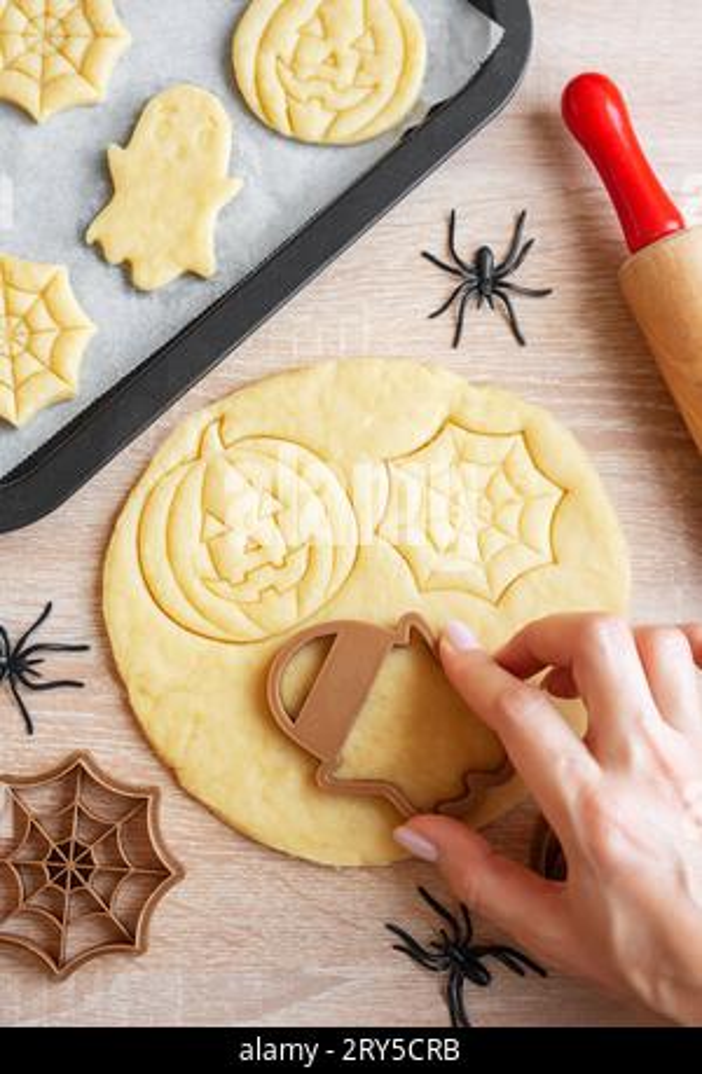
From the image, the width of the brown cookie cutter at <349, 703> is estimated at 6.5 cm.
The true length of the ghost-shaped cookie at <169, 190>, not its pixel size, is 8.2 cm.
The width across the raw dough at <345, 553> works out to 19.8 cm.
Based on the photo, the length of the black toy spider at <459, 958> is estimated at 6.2 cm.
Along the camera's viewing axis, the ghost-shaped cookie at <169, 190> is 80.7 cm out.
